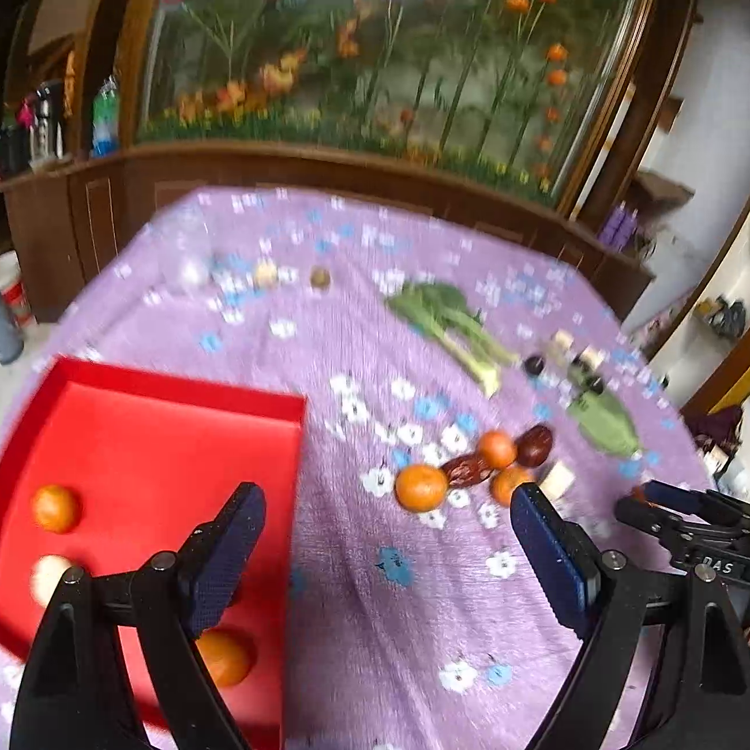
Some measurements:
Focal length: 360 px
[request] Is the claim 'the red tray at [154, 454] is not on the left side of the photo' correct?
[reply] No.
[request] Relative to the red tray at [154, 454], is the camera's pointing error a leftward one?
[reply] No.
